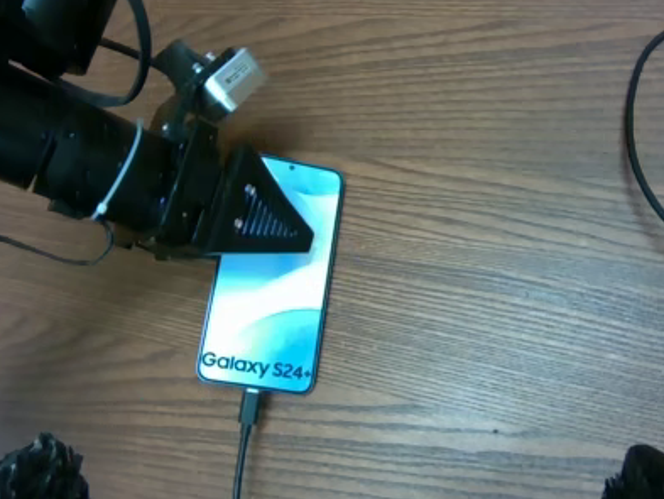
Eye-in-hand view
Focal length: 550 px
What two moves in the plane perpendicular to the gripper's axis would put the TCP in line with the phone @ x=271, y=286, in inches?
Left 2.3 in / down 3.6 in.
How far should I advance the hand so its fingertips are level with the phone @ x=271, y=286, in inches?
10.2 in.
